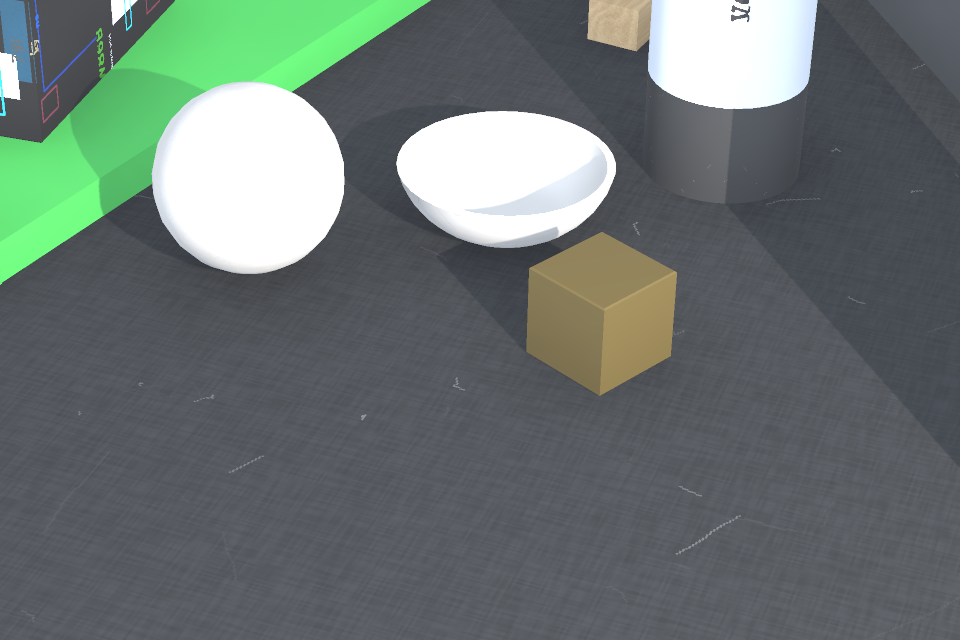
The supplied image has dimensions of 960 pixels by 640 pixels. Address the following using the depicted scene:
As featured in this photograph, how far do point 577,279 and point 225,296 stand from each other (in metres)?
0.131

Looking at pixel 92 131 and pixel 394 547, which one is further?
pixel 92 131

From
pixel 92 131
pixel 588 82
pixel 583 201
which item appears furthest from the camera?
pixel 588 82

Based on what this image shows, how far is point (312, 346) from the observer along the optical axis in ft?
2.550

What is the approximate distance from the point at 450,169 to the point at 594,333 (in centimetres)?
13.7

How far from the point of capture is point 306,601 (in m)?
0.668

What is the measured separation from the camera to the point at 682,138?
85.2cm

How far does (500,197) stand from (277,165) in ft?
0.362

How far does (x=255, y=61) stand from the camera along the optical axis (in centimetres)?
91.5

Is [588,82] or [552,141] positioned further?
[588,82]

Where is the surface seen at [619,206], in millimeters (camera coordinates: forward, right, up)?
(857, 52, 42)

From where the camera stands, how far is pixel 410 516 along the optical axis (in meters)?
0.702

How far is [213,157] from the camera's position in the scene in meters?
0.772

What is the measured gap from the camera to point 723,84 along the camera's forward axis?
0.833m

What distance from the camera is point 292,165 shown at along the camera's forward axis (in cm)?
77.5

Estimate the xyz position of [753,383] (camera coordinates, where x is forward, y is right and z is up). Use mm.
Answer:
(763, 90, -21)

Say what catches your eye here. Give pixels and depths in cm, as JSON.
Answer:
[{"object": "ball", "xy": [248, 177], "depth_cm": 77.1}]

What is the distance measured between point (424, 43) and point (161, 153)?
206 mm
